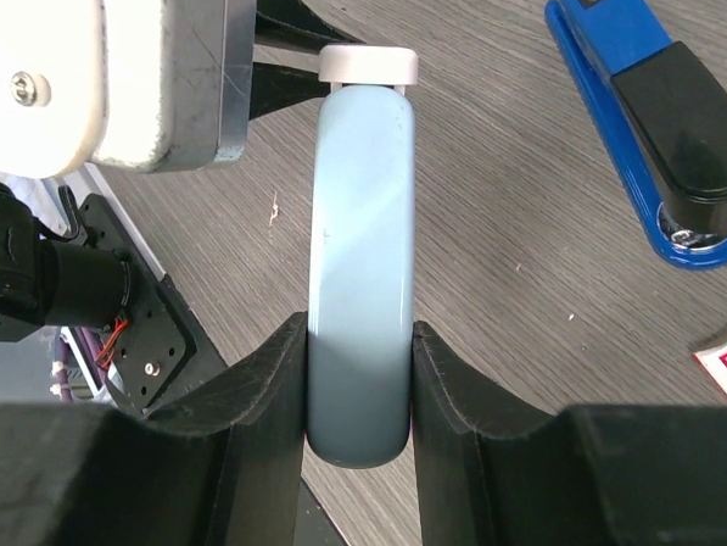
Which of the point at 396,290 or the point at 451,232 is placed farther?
the point at 451,232

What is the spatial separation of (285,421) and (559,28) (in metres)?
0.233

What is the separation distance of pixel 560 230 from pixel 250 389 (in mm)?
187

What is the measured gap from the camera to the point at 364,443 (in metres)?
0.121

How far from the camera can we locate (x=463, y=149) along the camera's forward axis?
0.855 ft

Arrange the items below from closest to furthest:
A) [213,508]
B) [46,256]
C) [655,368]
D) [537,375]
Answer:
[213,508], [655,368], [537,375], [46,256]

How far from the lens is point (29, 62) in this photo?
69 millimetres

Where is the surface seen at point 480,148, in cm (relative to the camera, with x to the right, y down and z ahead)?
(6.3, -6.7, 25.6)

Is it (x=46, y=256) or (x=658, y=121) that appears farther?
(x=46, y=256)

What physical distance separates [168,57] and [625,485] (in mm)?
76

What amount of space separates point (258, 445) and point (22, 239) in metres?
0.293

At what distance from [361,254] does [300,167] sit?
21.1cm

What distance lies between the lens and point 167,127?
0.073 m

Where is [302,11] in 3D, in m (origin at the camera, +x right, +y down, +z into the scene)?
(-0.022, -0.096, 0.174)

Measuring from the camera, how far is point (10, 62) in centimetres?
7.1

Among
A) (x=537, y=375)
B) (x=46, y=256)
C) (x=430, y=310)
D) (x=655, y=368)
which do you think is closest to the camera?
(x=655, y=368)

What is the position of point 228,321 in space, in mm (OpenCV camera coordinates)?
(-94, 33, 331)

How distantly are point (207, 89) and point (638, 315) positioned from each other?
0.201 meters

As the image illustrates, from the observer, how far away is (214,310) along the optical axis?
1.113 feet

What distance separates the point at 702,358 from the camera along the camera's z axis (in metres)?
0.184

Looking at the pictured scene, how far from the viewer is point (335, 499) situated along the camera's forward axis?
269 millimetres

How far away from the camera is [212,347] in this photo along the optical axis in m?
0.335

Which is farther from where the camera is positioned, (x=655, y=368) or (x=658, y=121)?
(x=655, y=368)
